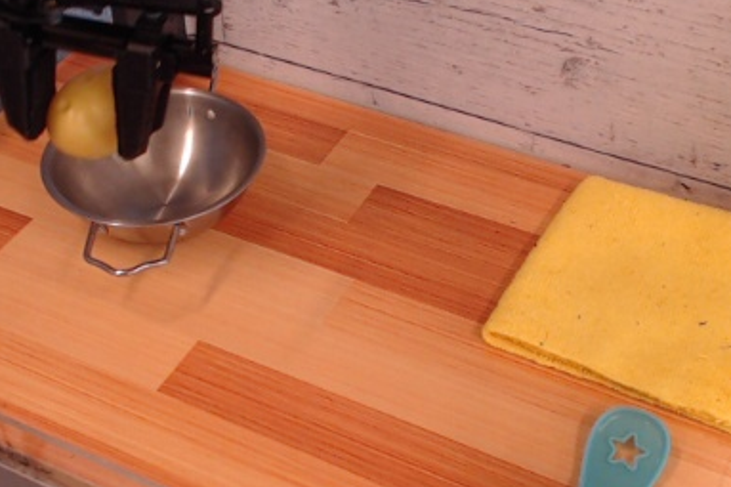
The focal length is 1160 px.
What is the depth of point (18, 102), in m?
0.439
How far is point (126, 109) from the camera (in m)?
0.432
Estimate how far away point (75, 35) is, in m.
0.427
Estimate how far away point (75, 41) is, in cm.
42.8
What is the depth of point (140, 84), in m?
0.424
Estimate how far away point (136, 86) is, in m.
0.425
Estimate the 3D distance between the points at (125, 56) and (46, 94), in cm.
5.8
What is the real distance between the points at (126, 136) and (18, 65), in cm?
4.6
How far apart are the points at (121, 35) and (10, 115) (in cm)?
5.6
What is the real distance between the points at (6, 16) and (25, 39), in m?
0.010
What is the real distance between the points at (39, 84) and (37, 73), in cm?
0.6
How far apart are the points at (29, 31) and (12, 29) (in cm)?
1.1
